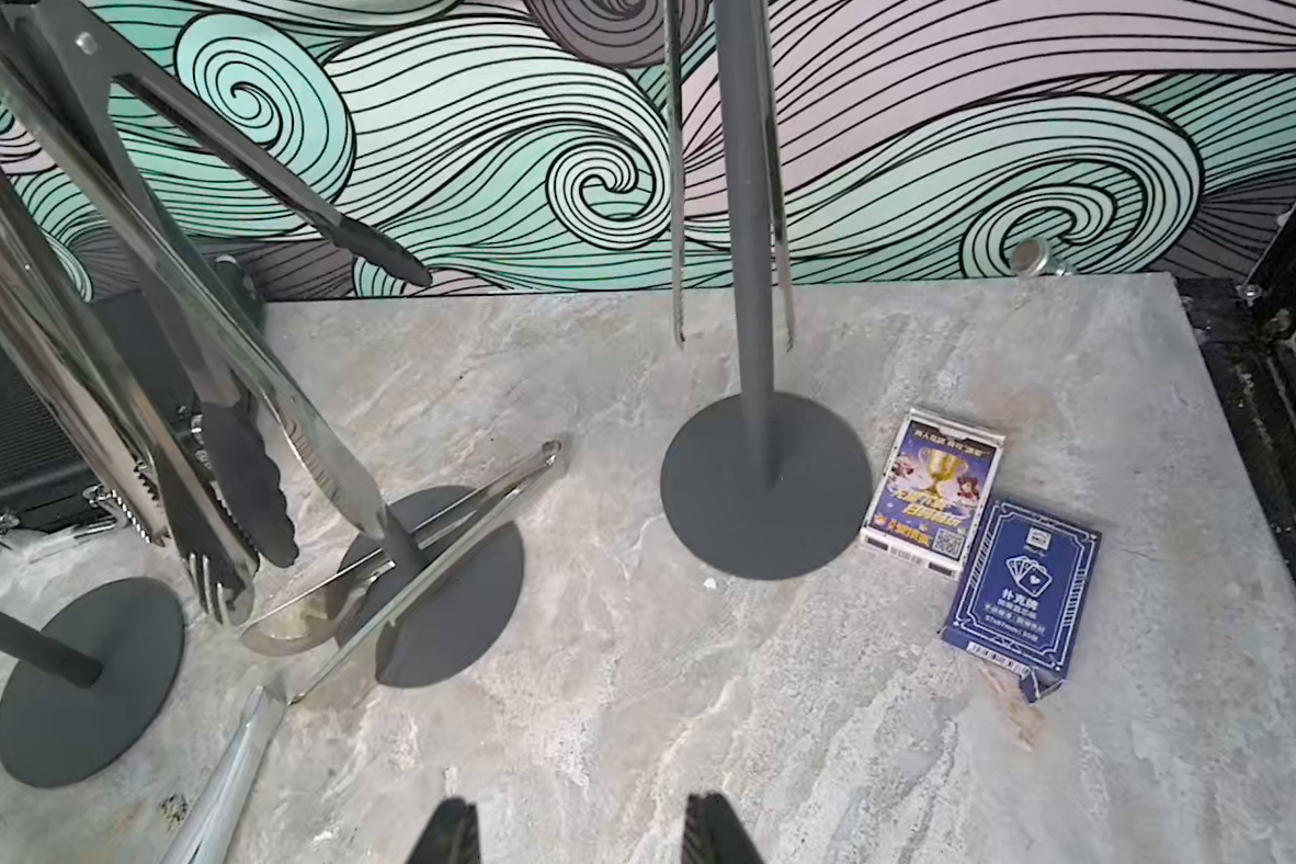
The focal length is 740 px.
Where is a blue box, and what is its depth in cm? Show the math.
Position in the image: (1033, 555)
Edges: (999, 664), (1053, 515)
Size in pixels = sqrt((1053 - 999)^2 + (664 - 515)^2) = 158 px
Real size ≈ 9.4 cm
Depth = focal length * real size / size in pixels = 740 * 9.4 / 158 = 44.0 cm
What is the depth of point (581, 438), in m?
0.568
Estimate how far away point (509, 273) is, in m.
0.689
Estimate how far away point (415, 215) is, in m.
0.664
